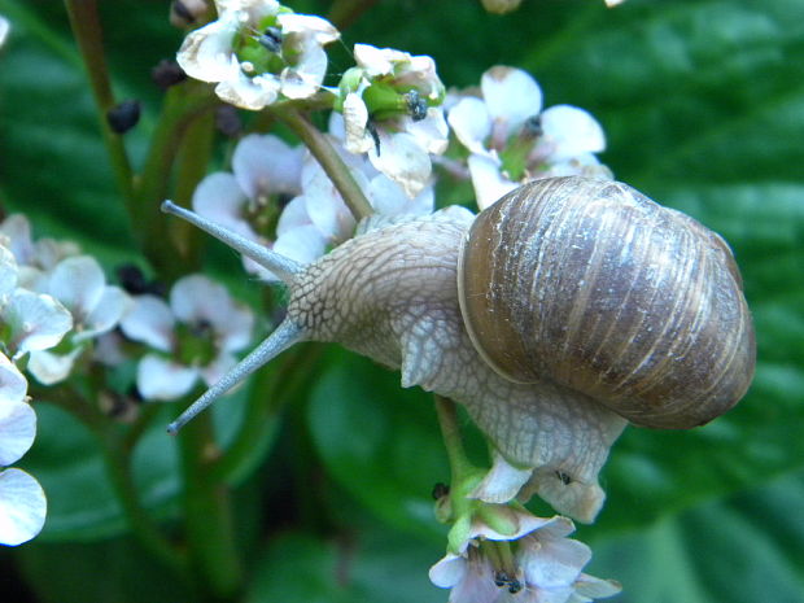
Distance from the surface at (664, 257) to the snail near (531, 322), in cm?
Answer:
1.7 cm
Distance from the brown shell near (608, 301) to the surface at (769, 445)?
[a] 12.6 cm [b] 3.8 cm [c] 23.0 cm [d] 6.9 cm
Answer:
d
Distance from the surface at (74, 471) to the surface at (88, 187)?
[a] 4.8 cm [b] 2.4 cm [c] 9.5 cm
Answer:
a
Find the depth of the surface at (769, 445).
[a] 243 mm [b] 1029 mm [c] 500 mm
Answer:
a
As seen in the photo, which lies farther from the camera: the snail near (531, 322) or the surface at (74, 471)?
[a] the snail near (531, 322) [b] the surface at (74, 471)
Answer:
b
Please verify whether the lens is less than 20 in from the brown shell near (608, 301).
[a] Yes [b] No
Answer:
a
